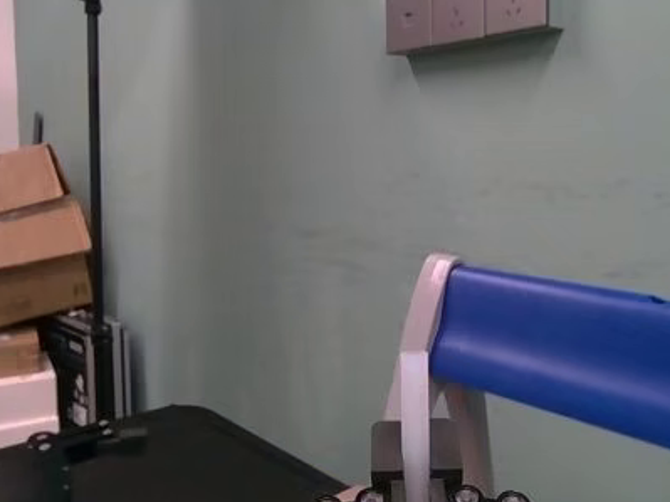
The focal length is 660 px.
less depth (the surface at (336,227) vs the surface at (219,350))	surface at (336,227)
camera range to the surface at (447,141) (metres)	0.885
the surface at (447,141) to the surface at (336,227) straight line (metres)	0.276
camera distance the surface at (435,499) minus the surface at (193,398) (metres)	-1.397
